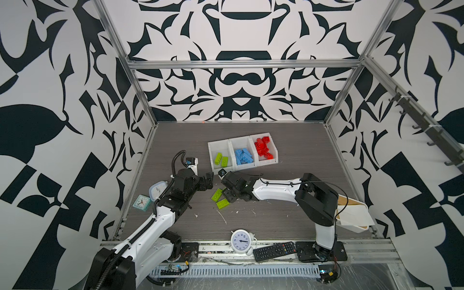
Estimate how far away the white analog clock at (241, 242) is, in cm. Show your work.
Opposite edges: (230, 242), (252, 242)
True size ≈ 8.8 cm
Size in pixels = 252 − 230 = 22 px
Focal length ≈ 180 px
Depth = focal length × true size ÷ size in pixels = 180 × 8.8 ÷ 22 = 72.0 cm
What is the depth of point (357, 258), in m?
0.74
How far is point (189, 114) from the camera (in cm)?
124.1
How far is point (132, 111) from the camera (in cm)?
104.0
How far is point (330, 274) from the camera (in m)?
0.71
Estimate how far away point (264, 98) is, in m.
1.14
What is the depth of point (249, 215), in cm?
85.9
